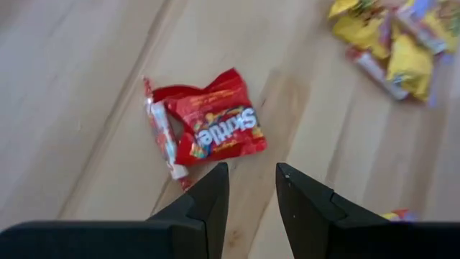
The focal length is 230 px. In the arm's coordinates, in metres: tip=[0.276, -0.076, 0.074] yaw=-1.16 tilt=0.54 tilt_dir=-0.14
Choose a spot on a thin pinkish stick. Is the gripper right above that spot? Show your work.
Thin pinkish stick: pixel (162, 137)
Spot straight below the gripper: (215, 166)
Gap right in the picture ≈ -0.042 m
Gap up in the picture ≈ 0.022 m
Picture right, in the arm's axes = (cos(yaw), sin(yaw)) = (cos(-1.16), sin(-1.16)) = (0.399, -0.917)
Picture up, in the arm's axes = (-sin(yaw), cos(yaw)) = (0.917, 0.399)
Move = gap right × picture right + gap up × picture up = -0.042 × (0.399, -0.917) + 0.022 × (0.917, 0.399) = (0.003, 0.047) m
Target = tip + move = (0.276, -0.076) + (0.003, 0.047) = (0.279, -0.029) m
Length of the move = √(0.003² + 0.047²) = 0.047 m
Lined up (within 0.02 m)? 0.047 ≥ 0.02, so no
